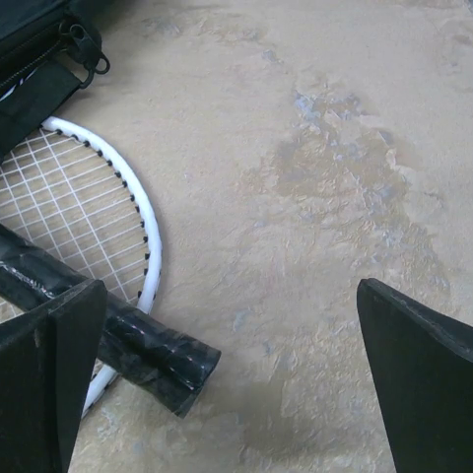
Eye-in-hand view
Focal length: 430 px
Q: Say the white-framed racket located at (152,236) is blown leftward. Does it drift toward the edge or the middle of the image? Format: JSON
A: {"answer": "the edge"}
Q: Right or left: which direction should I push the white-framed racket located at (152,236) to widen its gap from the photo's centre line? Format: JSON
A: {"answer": "left"}
